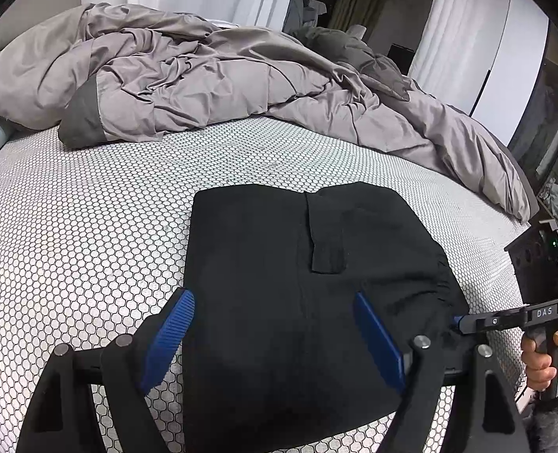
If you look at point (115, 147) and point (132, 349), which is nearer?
point (132, 349)

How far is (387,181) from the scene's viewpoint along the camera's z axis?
480mm

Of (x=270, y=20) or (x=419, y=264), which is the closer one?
(x=419, y=264)

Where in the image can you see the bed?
[83,235]

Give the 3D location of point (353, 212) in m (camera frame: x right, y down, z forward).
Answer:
(0.090, -0.017, 0.288)

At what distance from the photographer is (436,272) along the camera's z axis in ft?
0.796

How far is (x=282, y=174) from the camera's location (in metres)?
0.413

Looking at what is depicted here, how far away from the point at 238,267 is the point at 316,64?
64.6 centimetres

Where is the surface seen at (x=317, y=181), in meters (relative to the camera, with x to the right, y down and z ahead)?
(0.069, -0.080, 0.422)

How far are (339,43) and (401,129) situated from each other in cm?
37.2

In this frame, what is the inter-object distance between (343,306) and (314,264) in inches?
1.93

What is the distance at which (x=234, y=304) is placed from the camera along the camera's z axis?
0.584 ft

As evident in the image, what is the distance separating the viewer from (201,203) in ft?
0.834

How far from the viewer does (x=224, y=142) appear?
457 mm

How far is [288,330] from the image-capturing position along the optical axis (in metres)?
0.171

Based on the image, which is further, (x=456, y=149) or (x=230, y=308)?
(x=456, y=149)

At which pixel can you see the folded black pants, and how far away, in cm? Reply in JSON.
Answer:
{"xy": [280, 294], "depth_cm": 19.4}

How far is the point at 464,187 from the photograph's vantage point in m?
0.617

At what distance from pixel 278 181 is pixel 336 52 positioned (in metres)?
0.603
